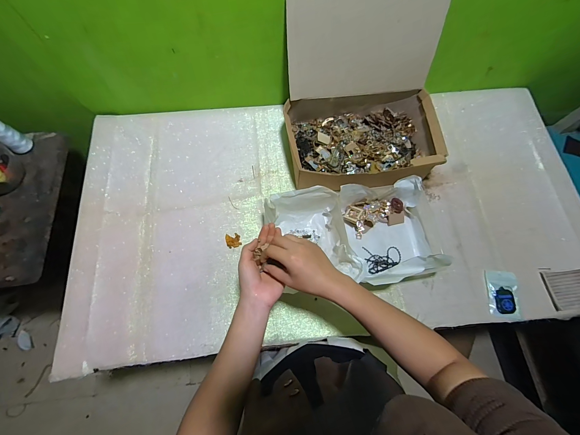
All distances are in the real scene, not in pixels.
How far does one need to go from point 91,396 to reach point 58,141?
1.028 metres

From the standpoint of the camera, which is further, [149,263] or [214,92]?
[214,92]

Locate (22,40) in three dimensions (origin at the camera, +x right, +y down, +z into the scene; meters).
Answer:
(-0.510, -0.338, 0.494)

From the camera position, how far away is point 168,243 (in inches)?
23.09

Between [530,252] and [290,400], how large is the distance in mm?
630

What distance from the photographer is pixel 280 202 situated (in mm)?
545

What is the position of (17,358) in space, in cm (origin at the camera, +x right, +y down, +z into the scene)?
(-115.4, 59.5, 109.7)

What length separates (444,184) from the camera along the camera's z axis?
0.637 meters

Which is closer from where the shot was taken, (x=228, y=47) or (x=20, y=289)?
(x=228, y=47)

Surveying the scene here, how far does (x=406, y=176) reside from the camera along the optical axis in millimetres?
543

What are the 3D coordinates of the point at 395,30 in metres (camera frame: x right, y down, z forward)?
(0.211, -0.375, 0.519)

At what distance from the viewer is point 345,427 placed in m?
0.265

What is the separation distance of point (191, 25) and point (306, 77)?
0.805 ft

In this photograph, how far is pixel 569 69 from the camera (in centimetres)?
74.1

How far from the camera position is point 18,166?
61.2 centimetres

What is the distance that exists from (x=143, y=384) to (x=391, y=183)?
4.180 ft

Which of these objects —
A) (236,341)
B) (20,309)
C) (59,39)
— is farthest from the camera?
(20,309)

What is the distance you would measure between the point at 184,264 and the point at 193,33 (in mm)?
476

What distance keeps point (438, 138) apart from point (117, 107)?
792mm

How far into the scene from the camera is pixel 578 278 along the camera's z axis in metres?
0.548

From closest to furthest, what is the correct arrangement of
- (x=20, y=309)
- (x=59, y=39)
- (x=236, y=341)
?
(x=236, y=341) < (x=59, y=39) < (x=20, y=309)

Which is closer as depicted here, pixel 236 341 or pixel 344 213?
pixel 236 341

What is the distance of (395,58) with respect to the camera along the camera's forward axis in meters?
0.551
